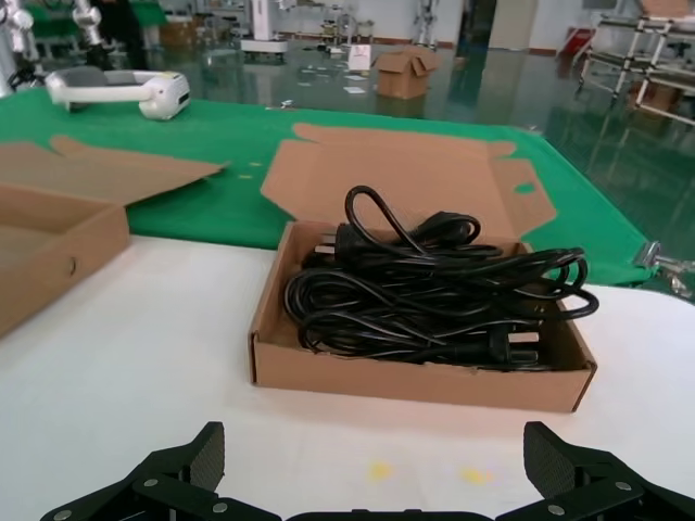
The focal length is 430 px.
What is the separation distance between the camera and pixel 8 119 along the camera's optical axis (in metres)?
0.782

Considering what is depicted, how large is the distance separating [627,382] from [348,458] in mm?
241

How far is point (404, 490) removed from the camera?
10.29 inches

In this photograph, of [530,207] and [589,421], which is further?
[530,207]

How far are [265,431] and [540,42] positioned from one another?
678.6cm

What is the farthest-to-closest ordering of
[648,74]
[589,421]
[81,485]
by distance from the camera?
[648,74] → [589,421] → [81,485]

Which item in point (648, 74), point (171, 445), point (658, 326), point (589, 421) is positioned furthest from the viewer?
point (648, 74)

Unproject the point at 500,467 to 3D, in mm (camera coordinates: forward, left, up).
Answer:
(278, -99, -135)

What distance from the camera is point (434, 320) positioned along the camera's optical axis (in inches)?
14.11

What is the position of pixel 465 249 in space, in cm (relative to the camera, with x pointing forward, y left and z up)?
(43.2, -11.7, 1.4)

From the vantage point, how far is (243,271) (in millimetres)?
450

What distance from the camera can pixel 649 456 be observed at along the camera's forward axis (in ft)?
0.952

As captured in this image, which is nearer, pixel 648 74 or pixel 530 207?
pixel 530 207

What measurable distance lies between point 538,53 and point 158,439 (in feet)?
22.767

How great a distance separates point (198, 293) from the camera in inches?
16.33

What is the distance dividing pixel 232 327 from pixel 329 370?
120 millimetres

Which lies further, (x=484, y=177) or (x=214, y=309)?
(x=484, y=177)

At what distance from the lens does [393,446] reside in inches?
11.26

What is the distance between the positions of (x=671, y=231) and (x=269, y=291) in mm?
2676

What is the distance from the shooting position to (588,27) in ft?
18.328

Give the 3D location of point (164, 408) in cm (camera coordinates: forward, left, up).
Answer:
(30.1, 13.2, -10.4)

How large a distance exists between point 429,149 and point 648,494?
522mm

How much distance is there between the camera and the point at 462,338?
1.071 ft
